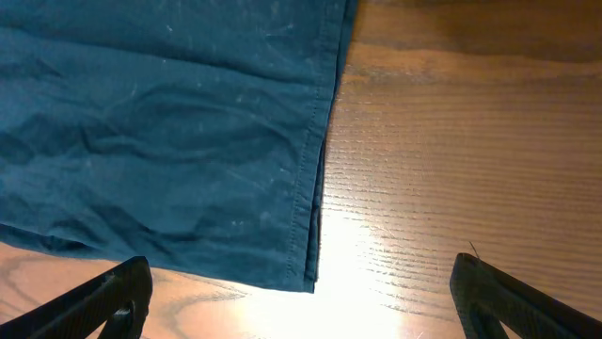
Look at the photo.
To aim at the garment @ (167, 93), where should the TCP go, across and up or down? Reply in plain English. Getting the TCP in line with the garment @ (167, 93) takes 103 mm left and 25 mm up.
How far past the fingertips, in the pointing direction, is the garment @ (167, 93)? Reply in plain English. The gripper's remaining advance to be level with the garment @ (167, 93) is 168 mm.
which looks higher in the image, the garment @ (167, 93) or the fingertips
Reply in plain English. The garment @ (167, 93) is higher in the image.
